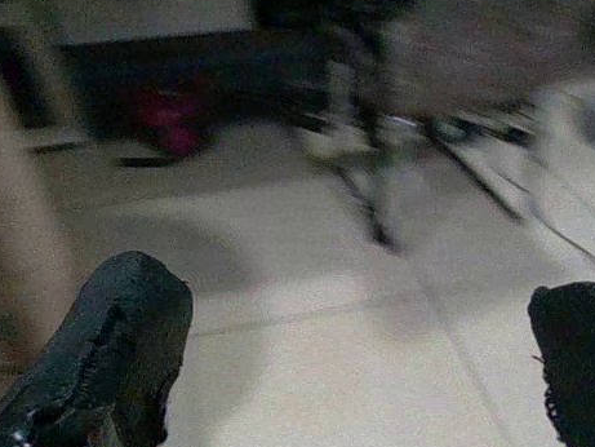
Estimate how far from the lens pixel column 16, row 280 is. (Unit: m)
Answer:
0.561
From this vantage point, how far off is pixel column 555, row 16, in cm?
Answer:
92.9
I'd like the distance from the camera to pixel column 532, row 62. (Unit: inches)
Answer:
38.9
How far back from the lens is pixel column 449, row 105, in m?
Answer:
1.024
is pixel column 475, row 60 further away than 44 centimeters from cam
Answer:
Yes
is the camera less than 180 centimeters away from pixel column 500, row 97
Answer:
Yes
